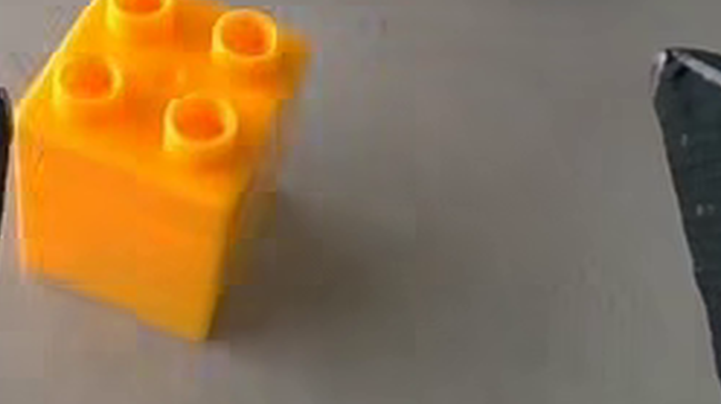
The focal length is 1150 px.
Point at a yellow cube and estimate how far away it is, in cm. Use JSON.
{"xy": [155, 117], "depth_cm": 14.7}
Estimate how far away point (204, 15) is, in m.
0.156
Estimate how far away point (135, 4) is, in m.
0.156
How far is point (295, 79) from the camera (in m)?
0.154
